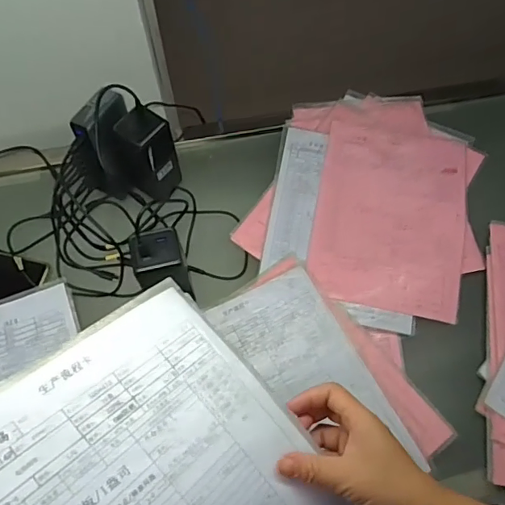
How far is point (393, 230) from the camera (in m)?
0.70
